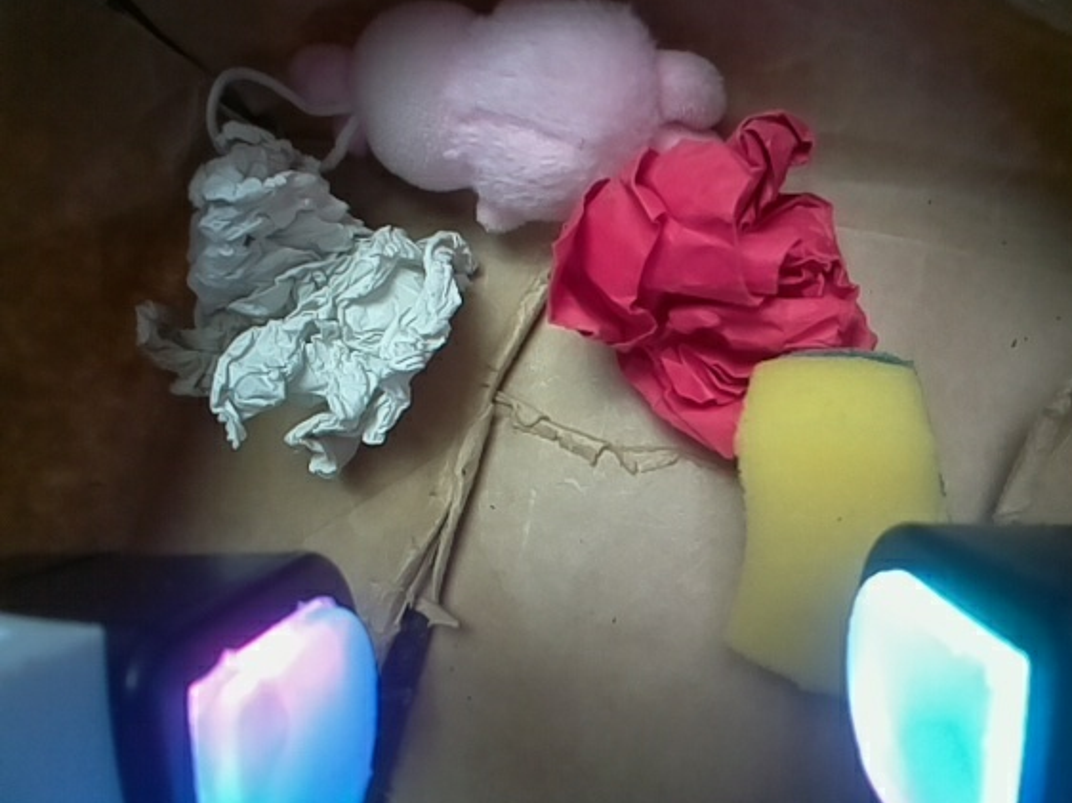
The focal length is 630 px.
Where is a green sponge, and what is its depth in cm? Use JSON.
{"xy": [830, 493], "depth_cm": 9.3}
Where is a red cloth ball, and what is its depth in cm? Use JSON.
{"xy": [712, 277], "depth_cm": 10.2}
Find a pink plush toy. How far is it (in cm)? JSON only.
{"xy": [512, 96], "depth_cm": 11.7}
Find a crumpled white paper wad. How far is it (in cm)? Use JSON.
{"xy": [315, 309], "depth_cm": 12.5}
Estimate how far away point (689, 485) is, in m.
0.135
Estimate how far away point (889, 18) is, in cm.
12.3
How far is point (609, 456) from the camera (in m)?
0.139
